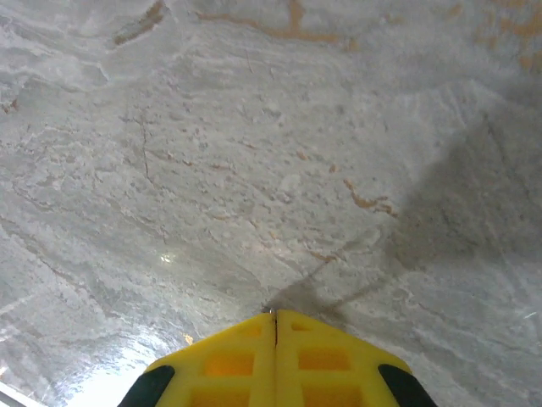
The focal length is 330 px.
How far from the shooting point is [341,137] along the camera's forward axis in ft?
0.285

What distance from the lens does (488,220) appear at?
7.7 cm

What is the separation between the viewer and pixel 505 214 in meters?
0.076

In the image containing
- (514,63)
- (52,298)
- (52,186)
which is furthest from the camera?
(52,298)

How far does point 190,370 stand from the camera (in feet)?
0.208

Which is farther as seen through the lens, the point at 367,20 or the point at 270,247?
the point at 270,247

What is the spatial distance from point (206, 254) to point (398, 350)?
67 mm

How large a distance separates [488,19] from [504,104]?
0.018m

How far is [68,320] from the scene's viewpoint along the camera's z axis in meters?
0.161

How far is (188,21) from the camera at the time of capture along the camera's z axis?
97 millimetres

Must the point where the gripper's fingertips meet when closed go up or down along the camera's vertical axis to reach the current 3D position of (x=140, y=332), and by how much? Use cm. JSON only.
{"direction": "down", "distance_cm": 2.0}

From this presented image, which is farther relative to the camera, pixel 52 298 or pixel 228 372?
pixel 52 298

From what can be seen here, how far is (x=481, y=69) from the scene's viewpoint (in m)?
0.071

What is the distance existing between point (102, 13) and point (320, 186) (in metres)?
0.094

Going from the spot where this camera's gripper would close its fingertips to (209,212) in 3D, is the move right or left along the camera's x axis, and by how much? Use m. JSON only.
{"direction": "left", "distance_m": 0.022}

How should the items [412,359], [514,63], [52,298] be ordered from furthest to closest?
[52,298], [412,359], [514,63]

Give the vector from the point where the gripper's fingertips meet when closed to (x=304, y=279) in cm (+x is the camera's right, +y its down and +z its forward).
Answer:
(0.9, -1.2, 0.8)

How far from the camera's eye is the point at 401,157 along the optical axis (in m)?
0.082

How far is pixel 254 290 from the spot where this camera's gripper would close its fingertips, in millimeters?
19

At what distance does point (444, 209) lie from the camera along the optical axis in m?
0.081

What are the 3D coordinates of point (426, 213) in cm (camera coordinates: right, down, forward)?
(3.9, 0.2, 8.3)

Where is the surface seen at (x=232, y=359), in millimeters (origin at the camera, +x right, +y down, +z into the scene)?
(-9, 34, 73)

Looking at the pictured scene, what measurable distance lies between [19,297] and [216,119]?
6.26 inches

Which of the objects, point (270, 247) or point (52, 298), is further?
point (52, 298)

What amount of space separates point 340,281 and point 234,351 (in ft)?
0.127

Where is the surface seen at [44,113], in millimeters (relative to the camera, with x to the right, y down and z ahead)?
(-93, -37, 133)

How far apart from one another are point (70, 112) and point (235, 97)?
0.074 m
